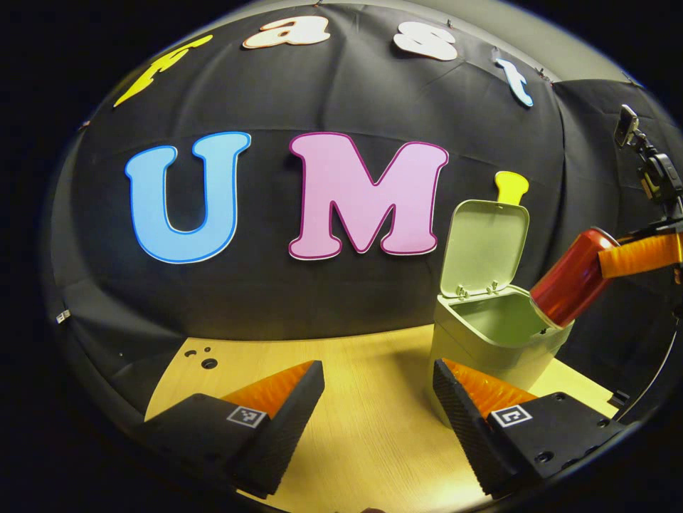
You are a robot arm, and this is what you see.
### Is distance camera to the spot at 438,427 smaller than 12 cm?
No.

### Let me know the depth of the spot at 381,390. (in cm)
42.8 cm.

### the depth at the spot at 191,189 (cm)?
36.4 cm.

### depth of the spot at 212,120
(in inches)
12.8 in.

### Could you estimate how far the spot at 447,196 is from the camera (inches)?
18.7 in.

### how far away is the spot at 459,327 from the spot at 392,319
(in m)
0.341 m.

